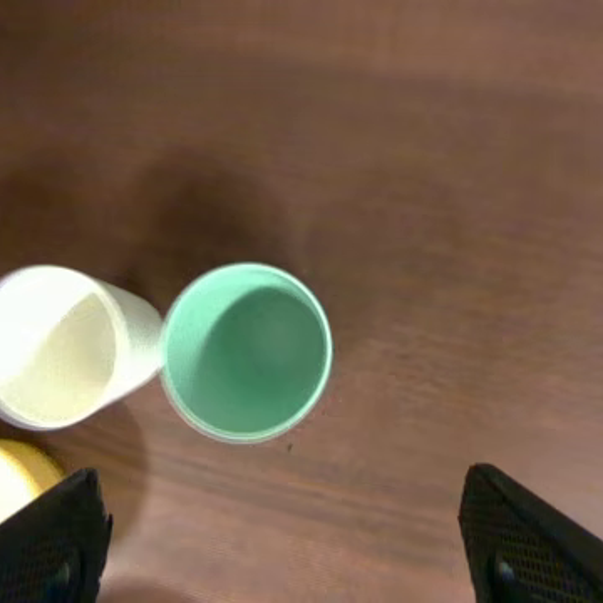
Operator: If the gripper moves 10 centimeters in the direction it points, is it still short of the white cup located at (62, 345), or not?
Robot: Yes
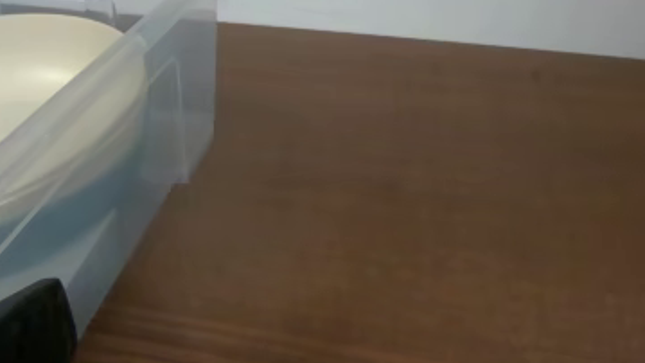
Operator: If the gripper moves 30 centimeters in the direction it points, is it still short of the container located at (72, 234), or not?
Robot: No
